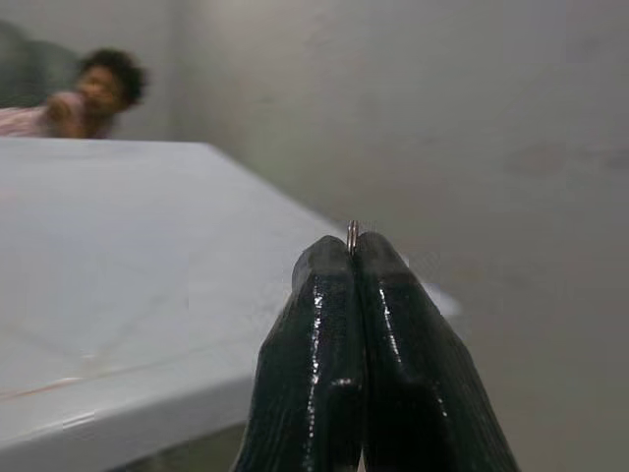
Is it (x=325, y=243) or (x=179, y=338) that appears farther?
(x=179, y=338)

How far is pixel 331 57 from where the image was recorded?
2.620 feet

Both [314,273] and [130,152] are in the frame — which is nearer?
[314,273]

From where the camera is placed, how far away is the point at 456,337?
0.213 ft

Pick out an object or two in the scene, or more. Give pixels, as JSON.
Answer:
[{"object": "thin metal ring", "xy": [351, 233]}, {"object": "person", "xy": [93, 93]}]

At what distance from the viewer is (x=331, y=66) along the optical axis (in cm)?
80.0

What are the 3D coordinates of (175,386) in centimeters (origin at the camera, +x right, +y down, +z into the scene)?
(-8.0, 9.0, 22.9)

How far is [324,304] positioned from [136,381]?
20.4 cm

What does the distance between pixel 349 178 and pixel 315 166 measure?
0.10 meters

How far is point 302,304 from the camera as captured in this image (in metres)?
0.07

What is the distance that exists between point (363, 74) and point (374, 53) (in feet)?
0.14

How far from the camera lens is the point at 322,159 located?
0.83 m

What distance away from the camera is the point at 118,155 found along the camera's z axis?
75.7 centimetres

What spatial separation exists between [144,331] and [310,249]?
8.45 inches

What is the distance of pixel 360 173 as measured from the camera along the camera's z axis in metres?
0.77

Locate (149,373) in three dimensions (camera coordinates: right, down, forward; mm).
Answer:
(-97, 84, 233)

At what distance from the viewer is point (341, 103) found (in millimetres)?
787

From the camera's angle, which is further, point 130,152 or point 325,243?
point 130,152
